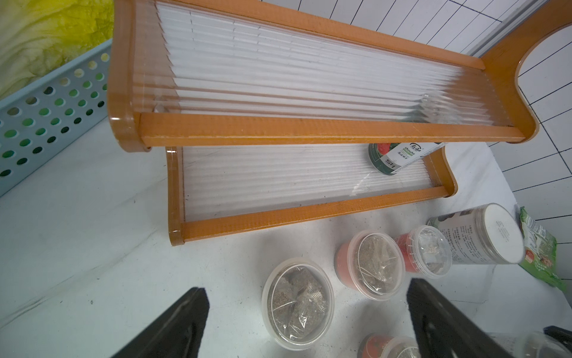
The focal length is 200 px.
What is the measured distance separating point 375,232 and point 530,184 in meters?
0.579

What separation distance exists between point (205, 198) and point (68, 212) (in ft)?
0.444

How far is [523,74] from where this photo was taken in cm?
50.2

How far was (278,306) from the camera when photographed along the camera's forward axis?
20.2cm

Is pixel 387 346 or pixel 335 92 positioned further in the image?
pixel 387 346

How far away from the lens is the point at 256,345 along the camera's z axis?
0.234 metres

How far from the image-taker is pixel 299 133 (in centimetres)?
15.1

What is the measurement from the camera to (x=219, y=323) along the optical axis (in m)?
0.229

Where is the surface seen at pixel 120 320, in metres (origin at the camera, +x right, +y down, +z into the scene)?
(-0.176, 0.133, 0.202)

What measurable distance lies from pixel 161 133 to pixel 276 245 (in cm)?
20.2

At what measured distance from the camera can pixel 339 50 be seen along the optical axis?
213mm

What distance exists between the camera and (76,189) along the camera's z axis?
0.223 meters

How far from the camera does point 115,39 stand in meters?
0.116

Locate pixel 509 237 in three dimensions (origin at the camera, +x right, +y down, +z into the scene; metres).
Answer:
(0.318, 0.080, 0.294)

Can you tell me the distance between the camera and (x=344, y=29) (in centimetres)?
21.5

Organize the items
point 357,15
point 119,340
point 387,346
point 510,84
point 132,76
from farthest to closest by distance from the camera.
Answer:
point 357,15, point 510,84, point 387,346, point 119,340, point 132,76

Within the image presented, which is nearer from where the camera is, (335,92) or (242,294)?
(335,92)

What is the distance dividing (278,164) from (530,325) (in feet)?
1.882

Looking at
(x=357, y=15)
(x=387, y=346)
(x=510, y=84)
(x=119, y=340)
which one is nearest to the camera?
(x=119, y=340)

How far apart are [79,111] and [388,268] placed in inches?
15.80

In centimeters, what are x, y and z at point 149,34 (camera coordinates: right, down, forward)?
(-9.8, -9.2, 13.5)

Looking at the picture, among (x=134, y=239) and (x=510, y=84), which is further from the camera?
(x=510, y=84)

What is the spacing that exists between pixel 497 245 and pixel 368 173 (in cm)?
20.0
